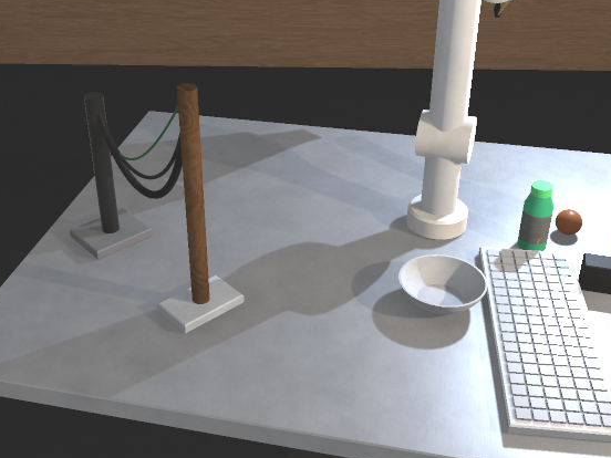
Camera-to-ball at (568, 221) range? Answer in m.

~1.28 m

the depth at the bowl at (442, 283)? Answer in m.

~1.18 m

Range to the keyboard at (547, 349)? Answer in m.

~1.05 m

Camera distance of the bottle at (536, 217)? Answer in m.

~1.23 m

Between the spot at pixel (447, 101) and the spot at pixel (389, 201), which is further from where the shot was taken?

The spot at pixel (389, 201)

